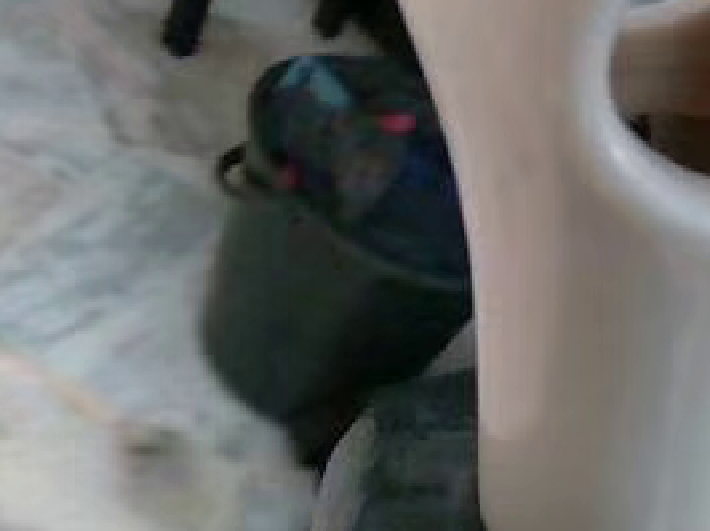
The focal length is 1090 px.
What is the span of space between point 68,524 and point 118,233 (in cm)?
35.9

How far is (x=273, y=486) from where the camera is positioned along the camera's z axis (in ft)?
3.421

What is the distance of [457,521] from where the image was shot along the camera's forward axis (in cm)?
7.2

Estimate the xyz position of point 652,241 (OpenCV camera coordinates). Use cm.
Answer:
(1.6, -0.1, 5.6)

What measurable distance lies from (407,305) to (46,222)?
435 mm

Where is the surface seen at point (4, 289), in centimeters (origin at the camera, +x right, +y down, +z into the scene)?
(-32.6, 2.6, 108.7)

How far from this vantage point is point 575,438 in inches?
2.46

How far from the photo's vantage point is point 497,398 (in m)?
0.066

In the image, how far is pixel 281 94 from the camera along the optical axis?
3.288 feet

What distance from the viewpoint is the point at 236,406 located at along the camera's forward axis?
1.094m

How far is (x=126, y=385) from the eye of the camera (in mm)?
1064

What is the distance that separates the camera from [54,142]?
1.256 m

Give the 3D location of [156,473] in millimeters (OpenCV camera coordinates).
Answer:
(-178, 191, 1006)

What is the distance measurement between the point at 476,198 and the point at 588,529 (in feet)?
0.072

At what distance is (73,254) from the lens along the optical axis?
3.787ft

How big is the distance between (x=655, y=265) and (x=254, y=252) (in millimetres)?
930
